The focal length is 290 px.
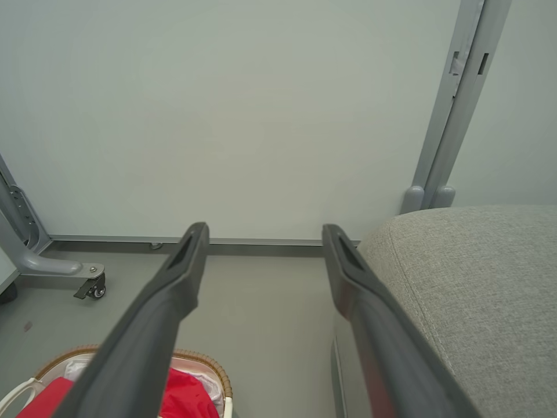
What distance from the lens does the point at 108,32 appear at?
1.534 feet

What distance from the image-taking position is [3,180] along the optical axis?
2.027 feet

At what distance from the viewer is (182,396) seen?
37.7cm

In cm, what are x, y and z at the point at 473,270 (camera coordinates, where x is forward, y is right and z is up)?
(28.1, 18.5, -5.8)

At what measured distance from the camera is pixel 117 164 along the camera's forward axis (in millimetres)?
612

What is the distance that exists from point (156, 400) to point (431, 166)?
672 millimetres

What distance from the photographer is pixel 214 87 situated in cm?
52.6

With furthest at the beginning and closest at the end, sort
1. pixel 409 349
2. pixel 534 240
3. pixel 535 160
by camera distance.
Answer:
pixel 535 160
pixel 534 240
pixel 409 349

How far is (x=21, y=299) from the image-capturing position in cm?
64.2

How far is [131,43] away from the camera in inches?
18.86

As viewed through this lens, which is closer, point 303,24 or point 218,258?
point 303,24

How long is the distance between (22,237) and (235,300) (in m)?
0.574

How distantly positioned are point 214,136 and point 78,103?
0.286 meters

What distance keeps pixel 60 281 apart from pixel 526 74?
1112 millimetres

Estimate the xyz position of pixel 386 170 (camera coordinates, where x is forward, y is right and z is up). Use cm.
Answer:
(62.3, 23.0, 8.0)

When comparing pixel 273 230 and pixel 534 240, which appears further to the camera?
pixel 273 230

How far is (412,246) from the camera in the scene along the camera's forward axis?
1.086ft

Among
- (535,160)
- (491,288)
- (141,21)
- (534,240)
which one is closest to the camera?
(491,288)

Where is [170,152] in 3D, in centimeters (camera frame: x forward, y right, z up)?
(59.7, -23.3, 12.2)

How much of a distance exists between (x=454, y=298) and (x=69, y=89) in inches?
27.63

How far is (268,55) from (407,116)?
28.7 centimetres

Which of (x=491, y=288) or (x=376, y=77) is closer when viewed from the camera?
(x=491, y=288)

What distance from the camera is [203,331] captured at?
588 mm
